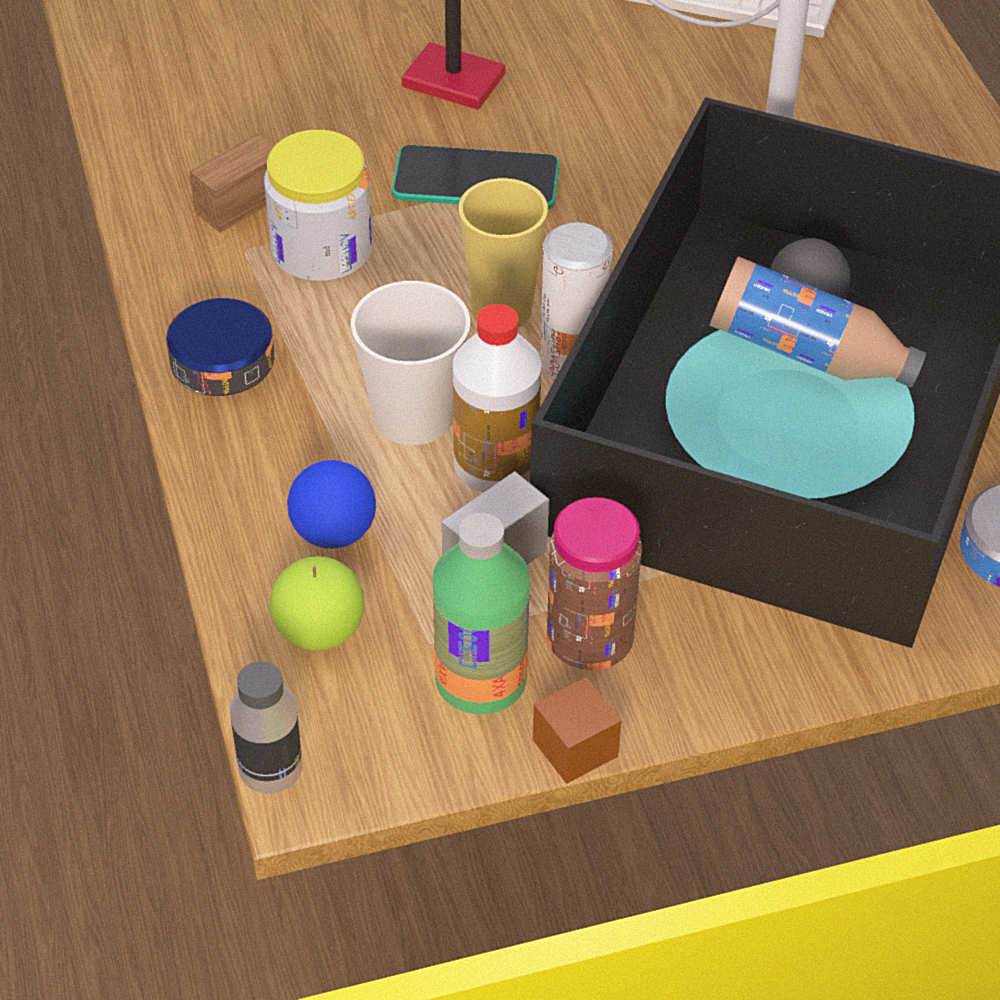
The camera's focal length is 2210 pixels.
Seen from the camera, which is farther off, the plate at (785, 419) or the bottle at (481, 619)?
=> plate
Say which is more distant from the camera: the spot at (649, 117) or the ball at (331, 504).
=> spot at (649, 117)
What's the depth of the jar at (593, 583) in this frame? I need it in m.
=> 1.51
whether the spot at (217, 737) is farther from the viewer than the spot at (696, 378)
Return a boolean.
=> True
What is the distance between the camera and the spot at (438, 336)? I need it in m.
=> 1.73
Which sits further from the lens, the spot at (991, 89) or the spot at (191, 593)?
=> spot at (991, 89)
